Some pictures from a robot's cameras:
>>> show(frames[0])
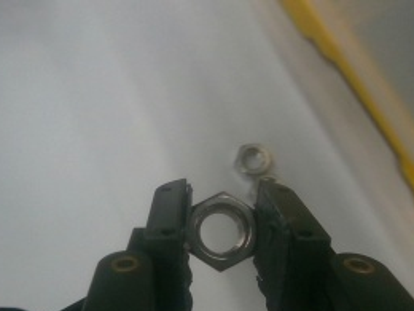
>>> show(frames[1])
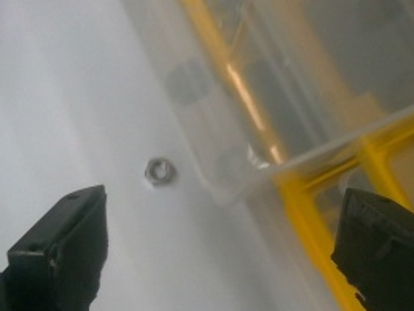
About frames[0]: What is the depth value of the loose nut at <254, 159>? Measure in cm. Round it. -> 23cm
